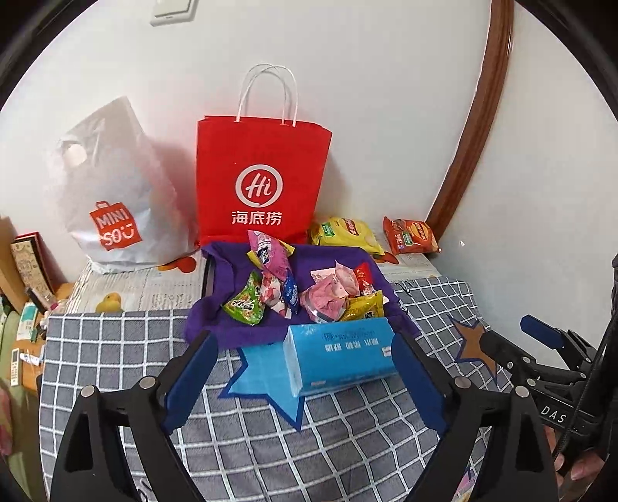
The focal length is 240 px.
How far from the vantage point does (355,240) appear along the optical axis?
551 mm

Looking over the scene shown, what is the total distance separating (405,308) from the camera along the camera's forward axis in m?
0.44

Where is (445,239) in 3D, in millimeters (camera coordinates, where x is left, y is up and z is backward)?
(-470, 95, -684)

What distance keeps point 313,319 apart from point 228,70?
471 millimetres

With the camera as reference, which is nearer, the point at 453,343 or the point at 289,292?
the point at 289,292

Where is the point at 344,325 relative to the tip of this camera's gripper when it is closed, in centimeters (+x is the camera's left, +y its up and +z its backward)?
(-5.6, -4.4, -18.7)

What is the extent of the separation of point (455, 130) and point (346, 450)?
0.78 metres

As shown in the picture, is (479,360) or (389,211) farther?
(389,211)

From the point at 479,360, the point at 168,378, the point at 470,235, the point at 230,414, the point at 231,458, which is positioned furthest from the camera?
the point at 470,235

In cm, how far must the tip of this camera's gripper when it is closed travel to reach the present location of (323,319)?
23.0

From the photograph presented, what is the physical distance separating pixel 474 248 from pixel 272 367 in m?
0.64

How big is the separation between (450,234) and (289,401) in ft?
2.26

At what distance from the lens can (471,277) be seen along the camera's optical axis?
58.8 cm

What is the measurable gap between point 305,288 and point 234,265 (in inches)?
5.65

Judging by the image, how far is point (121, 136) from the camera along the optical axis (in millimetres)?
221

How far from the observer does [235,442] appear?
21.6 centimetres

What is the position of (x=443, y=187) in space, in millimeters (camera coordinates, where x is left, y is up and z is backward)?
(-441, 254, -623)

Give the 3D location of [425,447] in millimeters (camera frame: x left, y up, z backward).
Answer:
(-173, -255, -231)

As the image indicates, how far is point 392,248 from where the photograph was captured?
62.0 cm

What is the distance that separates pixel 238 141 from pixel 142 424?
0.39 meters

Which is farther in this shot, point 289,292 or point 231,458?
point 289,292

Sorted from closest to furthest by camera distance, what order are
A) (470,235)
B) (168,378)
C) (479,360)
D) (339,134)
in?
(168,378)
(479,360)
(339,134)
(470,235)

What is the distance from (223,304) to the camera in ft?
1.21

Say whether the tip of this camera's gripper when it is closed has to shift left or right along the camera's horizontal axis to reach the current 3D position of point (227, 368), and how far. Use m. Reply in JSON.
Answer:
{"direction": "left", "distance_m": 0.104}

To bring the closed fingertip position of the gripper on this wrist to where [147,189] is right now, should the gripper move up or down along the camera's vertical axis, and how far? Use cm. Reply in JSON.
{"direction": "up", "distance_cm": 15.9}

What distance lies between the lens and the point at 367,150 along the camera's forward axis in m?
0.51

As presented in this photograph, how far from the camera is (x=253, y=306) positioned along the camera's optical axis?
346 millimetres
